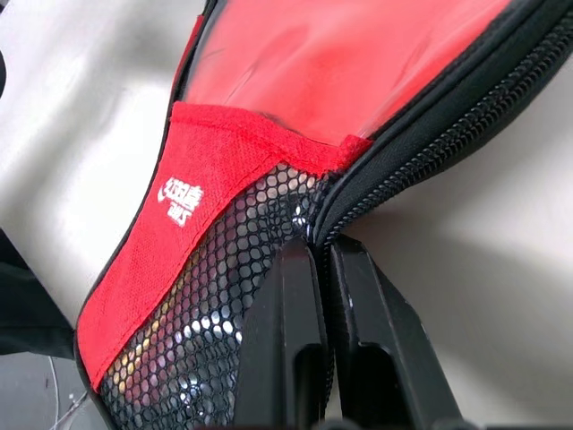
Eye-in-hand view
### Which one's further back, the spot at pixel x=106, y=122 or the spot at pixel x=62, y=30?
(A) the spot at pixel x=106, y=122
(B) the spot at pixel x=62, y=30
B

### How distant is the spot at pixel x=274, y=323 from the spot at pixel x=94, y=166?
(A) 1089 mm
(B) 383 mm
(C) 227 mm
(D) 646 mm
C

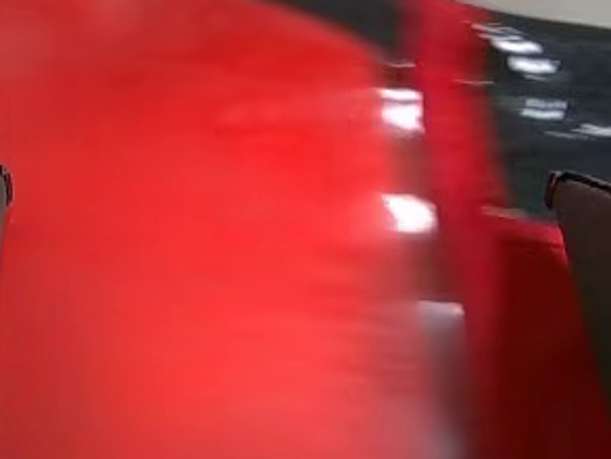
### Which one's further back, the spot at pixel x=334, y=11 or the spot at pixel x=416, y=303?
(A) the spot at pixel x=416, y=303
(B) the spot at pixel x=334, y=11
B

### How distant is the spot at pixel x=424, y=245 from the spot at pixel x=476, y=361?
17 mm

